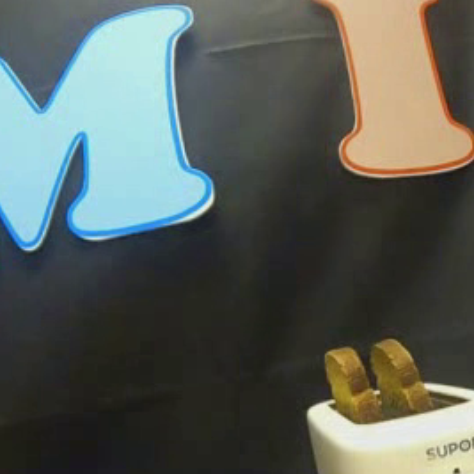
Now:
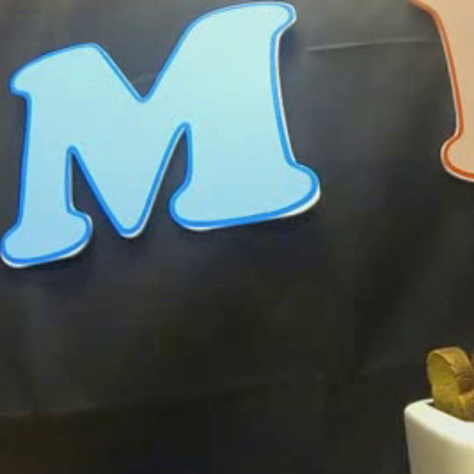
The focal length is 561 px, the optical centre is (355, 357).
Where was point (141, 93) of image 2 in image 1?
[39, 103]
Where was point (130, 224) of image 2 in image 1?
[30, 237]
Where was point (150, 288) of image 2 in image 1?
[52, 300]
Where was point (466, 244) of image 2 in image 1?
[367, 241]
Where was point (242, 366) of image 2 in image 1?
[145, 375]
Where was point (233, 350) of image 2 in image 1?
[135, 359]
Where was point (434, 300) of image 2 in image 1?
[336, 299]
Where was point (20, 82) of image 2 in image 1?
out of view
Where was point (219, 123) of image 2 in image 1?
[115, 130]
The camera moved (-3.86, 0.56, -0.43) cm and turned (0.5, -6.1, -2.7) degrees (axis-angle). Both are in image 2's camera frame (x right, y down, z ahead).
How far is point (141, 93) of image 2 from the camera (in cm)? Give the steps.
In image 1: (39, 103)
Lens distortion: too large to triangulate
Depth ≈ 53.7 cm
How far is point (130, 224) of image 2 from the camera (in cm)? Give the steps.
In image 1: (30, 237)
Lens distortion: too large to triangulate
Depth ≈ 53.6 cm
